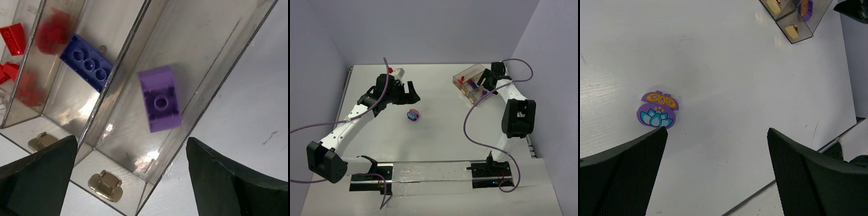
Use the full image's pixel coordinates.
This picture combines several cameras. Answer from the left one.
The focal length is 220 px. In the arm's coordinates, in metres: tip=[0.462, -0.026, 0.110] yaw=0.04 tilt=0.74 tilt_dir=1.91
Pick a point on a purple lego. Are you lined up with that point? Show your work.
Purple lego: pixel (159, 99)
Where the gripper would land if lowered vertically: (149, 123)
Offset right in the image ≈ 0.010 m
Offset up in the image ≈ 0.024 m
Image right, in the arm's axes = (cos(yaw), sin(yaw)) = (cos(0.04), sin(0.04)) = (0.999, 0.040)
Image up, in the arm's axes = (-sin(yaw), cos(yaw)) = (-0.040, 0.999)
Move = offset right * image right + offset up * image up = 0.010 * (0.999, 0.040) + 0.024 * (-0.040, 0.999) = (0.009, 0.024) m
New position = tip + move = (0.462, -0.026) + (0.009, 0.024) = (0.471, -0.002) m
Distance to move = sqrt(0.009^2 + 0.024^2) = 0.026 m
Lined up (within 0.02 m)? 0.026 >= 0.02, so no
